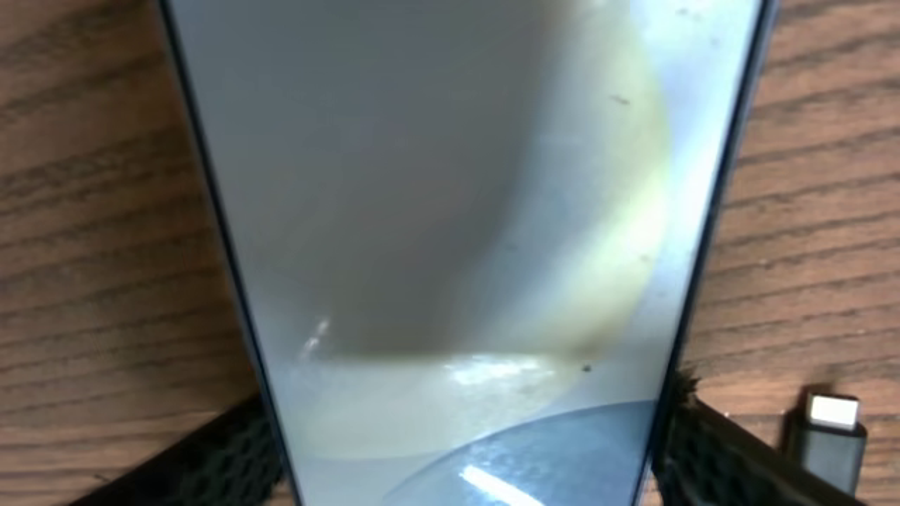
wrist-cam fingertip alignment to the phone @ [467, 152] ... 0.003 m to the right; 0.056 m up
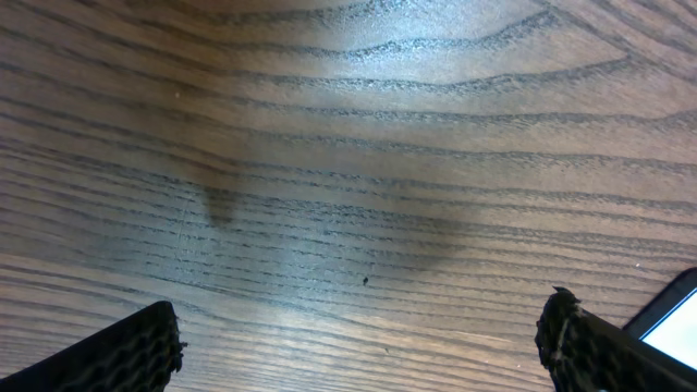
wrist-cam fingertip alignment to the phone @ [664, 325] ... 0.145 m to the right; 0.051 m down
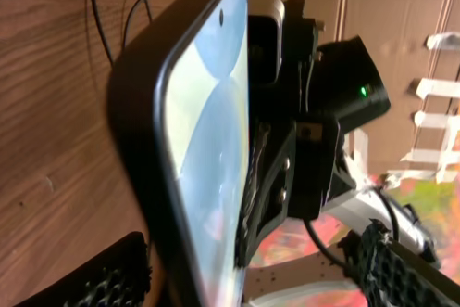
wrist-cam fingertip alignment to the phone @ [177, 95] ... 0.010 m to the left; 0.057 m up
